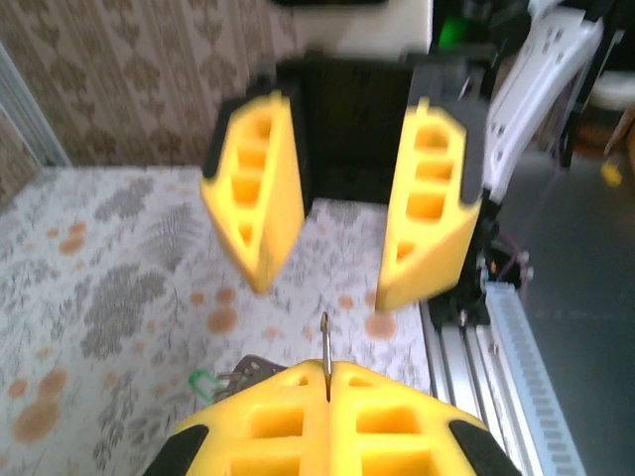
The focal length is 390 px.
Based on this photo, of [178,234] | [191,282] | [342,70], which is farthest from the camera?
[178,234]

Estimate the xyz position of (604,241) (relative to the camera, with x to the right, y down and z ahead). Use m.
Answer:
(0.427, 0.004, 0.575)

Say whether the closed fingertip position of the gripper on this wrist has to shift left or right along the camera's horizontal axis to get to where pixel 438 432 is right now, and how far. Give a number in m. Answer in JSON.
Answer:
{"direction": "right", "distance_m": 0.017}

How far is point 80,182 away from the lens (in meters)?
0.73

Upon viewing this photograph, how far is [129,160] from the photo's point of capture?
831 mm

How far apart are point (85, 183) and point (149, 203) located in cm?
15.8

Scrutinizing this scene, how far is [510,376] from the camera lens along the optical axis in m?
0.43

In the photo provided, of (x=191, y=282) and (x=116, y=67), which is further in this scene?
(x=116, y=67)

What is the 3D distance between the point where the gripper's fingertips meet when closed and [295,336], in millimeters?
398

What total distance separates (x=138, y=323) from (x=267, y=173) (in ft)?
1.50

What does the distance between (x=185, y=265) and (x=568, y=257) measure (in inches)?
22.05

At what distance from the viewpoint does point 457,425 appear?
2.43 inches

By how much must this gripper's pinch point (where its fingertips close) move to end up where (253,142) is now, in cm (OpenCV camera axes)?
(-2.5, -6.7, 3.7)

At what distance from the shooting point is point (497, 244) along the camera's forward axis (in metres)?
0.57

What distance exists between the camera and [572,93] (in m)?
0.65

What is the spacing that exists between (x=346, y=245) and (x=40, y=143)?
2.221 feet

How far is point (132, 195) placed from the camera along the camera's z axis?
2.289 feet

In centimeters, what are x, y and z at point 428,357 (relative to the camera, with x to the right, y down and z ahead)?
(12.7, 14.1, 45.6)

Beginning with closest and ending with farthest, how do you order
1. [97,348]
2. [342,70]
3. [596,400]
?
[342,70] → [596,400] → [97,348]

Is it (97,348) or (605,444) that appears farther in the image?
(97,348)

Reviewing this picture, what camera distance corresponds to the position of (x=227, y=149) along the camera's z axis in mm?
128

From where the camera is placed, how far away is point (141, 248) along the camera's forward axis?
0.60 meters

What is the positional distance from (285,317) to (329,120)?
37.9cm

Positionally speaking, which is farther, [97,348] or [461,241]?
[97,348]

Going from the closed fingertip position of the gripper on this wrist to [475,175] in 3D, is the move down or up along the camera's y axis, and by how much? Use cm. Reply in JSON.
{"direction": "up", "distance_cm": 5.3}

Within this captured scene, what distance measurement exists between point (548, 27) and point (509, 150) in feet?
0.39

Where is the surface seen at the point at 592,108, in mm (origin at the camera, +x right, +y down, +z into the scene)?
(475, -227, 668)
